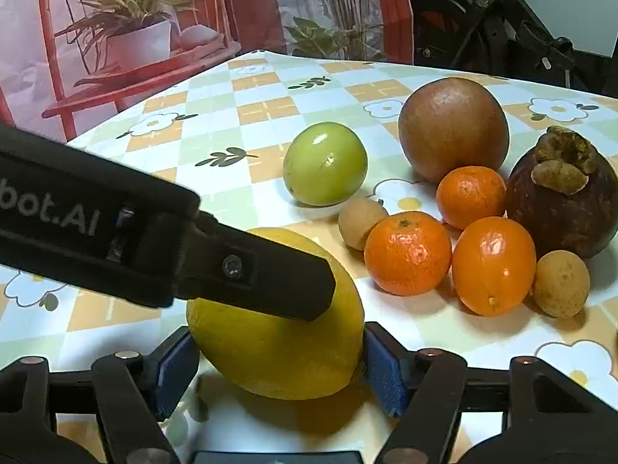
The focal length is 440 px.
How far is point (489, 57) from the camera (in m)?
0.960
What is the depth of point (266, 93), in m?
0.416
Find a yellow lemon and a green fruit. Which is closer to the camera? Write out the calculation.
Yellow lemon: at (290, 359), depth: about 11.0 cm
Green fruit: at (326, 161), depth: about 21.2 cm
Compare the depths: 11.0 < 21.2
Answer: yellow lemon
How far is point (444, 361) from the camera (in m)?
0.089
